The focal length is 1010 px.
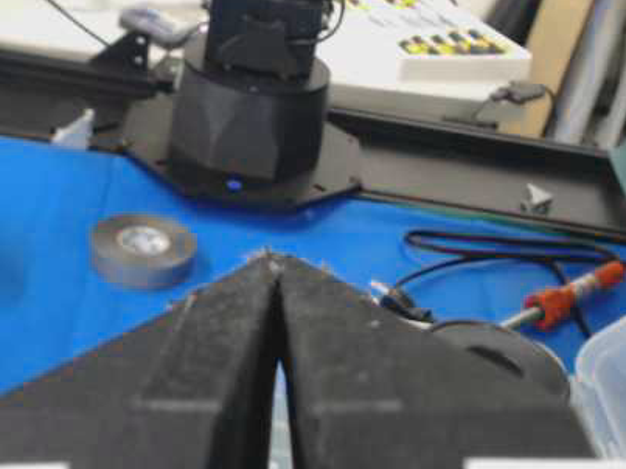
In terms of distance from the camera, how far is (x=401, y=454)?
8.4 cm

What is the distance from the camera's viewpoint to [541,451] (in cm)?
8.4

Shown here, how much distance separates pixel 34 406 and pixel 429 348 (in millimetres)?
43

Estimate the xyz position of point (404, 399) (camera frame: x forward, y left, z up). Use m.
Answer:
(0.095, -0.009, -0.016)

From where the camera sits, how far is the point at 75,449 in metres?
0.083

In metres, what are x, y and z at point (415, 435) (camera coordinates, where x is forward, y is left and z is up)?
(0.087, -0.009, -0.017)

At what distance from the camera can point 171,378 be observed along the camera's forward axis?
0.100 m

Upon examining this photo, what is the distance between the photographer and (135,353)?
108mm

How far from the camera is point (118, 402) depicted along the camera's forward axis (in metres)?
0.093

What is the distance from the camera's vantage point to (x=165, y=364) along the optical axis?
0.104m

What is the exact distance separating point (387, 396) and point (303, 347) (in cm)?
1.4

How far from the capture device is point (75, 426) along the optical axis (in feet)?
0.286

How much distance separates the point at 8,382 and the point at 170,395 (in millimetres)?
500

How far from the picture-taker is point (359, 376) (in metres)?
0.100

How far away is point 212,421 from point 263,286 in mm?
51

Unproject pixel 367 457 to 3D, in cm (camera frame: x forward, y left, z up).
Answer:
(8.4, -0.5, -1.9)
